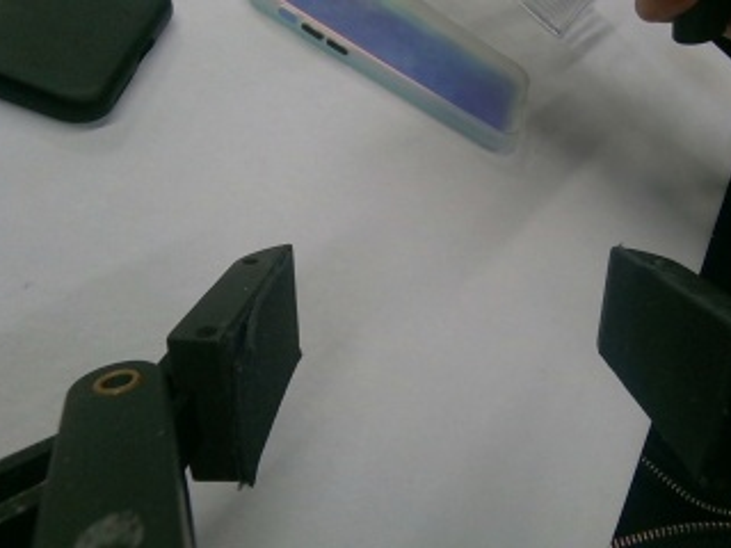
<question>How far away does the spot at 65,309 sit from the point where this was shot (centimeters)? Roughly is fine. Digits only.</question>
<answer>14</answer>
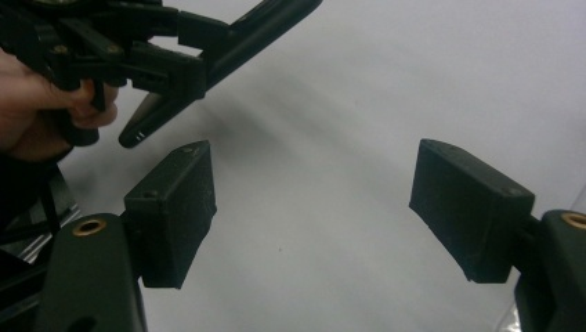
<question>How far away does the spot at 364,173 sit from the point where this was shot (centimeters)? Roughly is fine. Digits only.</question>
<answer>22</answer>
